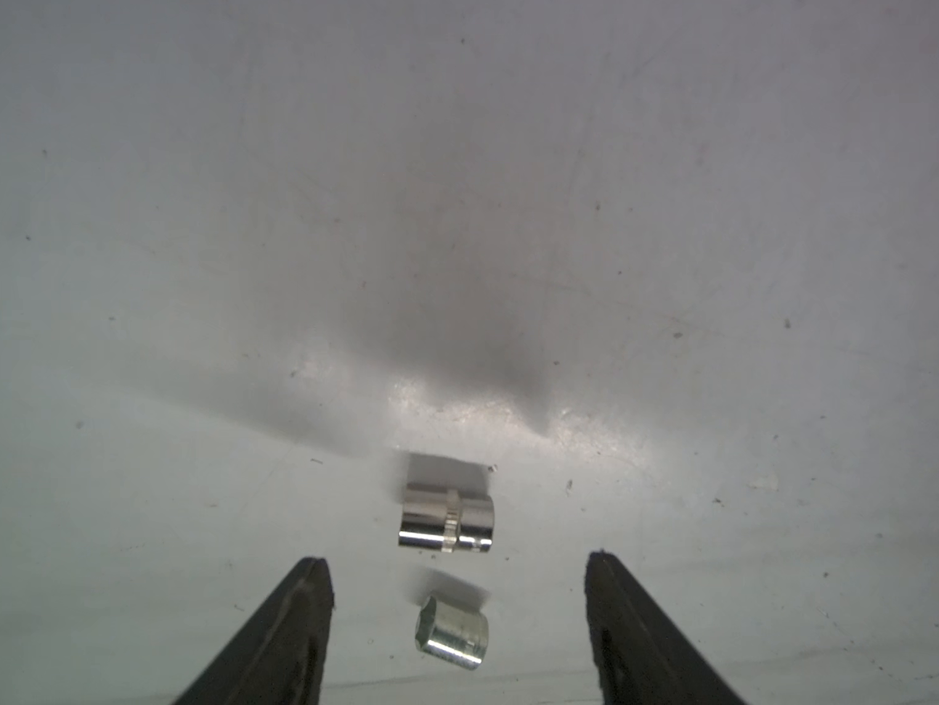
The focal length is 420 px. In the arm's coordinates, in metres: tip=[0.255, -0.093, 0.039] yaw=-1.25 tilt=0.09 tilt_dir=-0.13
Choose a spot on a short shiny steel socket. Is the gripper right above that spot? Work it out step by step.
Short shiny steel socket: pixel (453, 631)
Going straight down, the gripper lands at: (436, 488)
Offset right in the image ≈ 0.005 m
Offset up in the image ≈ -0.051 m
Image right, in the arm's axes = (cos(yaw), sin(yaw)) = (cos(-1.25), sin(-1.25)) = (0.315, -0.949)
Image up, in the arm's axes = (-sin(yaw), cos(yaw)) = (0.949, 0.315)
Move = offset right · image right + offset up · image up = 0.005 · (0.315, -0.949) + (-0.051) · (0.949, 0.315) = (-0.047, -0.021) m
New position = tip + move = (0.255, -0.093) + (-0.047, -0.021) = (0.208, -0.114) m
Length of the move = √((-0.047)² + (-0.021)²) = 0.051 m
Lined up (within 0.02 m)? 0.051 ≥ 0.02, so no
